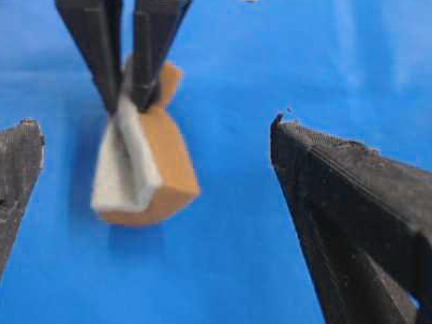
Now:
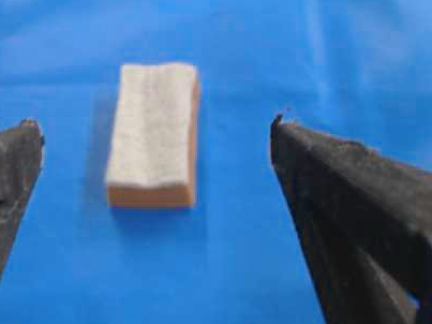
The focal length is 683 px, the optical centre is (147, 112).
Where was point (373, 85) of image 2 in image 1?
[412, 79]
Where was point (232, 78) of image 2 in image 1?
[243, 68]
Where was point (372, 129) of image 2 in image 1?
[412, 135]
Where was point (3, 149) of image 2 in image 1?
on the gripper
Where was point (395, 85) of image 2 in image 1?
out of view
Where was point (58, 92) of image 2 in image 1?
[38, 82]
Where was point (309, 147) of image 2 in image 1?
on the gripper
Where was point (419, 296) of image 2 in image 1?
on the gripper
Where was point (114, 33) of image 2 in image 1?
hidden
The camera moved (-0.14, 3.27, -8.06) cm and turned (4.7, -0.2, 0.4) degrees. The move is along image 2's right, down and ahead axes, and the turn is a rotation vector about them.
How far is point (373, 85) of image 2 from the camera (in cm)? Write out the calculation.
In image 1: (412, 79)
Lens distortion: small
With the camera's turn undone = (412, 79) rotated by (-4.7, 0.2, -0.4) degrees = (415, 133)
Disparity in y = 133 - 85 = 48 px
Pixels from centre = 133 - 112 = 21 px
Depth = (focal length * move down - pixels from centre * move ahead) / disparity = (683 * 3.27 - 21 * (-8.06)) / 48 = (2233.41 - (-169.26)) / 48 = 2402.67 / 48 = 50.1 cm
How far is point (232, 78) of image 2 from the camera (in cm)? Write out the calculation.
In image 1: (243, 68)
Lens distortion: small
With the camera's turn undone = (243, 68) rotated by (-4.7, 0.2, -0.4) degrees = (245, 123)
Disparity in y = 123 - 78 = 45 px
Pixels from centre = 123 - 112 = 11 px
Depth = (focal length * move down - pixels from centre * move ahead) / disparity = (683 * 3.27 - 11 * (-8.06)) / 45 = (2233.41 - (-88.66)) / 45 = 2322.07 / 45 = 51.6 cm
